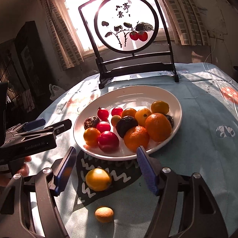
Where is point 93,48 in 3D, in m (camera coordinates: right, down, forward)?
(-0.116, -0.346, 0.462)

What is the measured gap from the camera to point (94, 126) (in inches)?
10.07

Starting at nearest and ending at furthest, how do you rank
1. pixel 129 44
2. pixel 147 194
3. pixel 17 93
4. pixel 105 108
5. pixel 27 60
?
pixel 147 194 → pixel 105 108 → pixel 129 44 → pixel 27 60 → pixel 17 93

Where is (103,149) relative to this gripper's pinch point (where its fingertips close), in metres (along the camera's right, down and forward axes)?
(-0.015, 0.018, 0.067)

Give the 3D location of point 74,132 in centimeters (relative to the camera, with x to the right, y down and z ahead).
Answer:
(-10.3, 3.0, 24.3)

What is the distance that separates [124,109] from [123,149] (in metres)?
0.137

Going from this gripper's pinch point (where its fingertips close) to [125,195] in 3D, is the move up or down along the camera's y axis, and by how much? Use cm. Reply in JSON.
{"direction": "down", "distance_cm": 7.9}

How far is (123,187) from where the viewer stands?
15.4 centimetres

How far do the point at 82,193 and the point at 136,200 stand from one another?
0.091 m

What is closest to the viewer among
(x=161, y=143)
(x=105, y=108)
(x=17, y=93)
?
(x=161, y=143)

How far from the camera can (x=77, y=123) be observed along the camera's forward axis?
0.902ft

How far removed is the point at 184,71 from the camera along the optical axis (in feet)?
1.500

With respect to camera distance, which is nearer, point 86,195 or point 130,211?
point 130,211

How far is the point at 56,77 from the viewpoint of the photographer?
1.418m

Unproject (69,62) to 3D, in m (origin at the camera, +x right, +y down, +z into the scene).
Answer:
(-0.526, -0.630, 1.047)

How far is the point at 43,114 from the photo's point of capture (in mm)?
446

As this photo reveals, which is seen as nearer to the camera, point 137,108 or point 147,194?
point 147,194

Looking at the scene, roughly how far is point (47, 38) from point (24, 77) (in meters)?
0.844

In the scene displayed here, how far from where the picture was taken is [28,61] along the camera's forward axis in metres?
1.132

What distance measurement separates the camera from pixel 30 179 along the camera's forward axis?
0.058m

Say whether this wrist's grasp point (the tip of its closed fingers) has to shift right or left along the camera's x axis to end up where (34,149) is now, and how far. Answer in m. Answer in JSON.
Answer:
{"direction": "left", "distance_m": 0.086}

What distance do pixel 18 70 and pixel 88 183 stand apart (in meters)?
2.329

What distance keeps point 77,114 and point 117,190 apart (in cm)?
29.6

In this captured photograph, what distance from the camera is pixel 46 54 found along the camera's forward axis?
1192mm

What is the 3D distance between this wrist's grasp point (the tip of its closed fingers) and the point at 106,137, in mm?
68

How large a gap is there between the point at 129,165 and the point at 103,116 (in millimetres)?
135

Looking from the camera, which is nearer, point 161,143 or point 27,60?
point 161,143
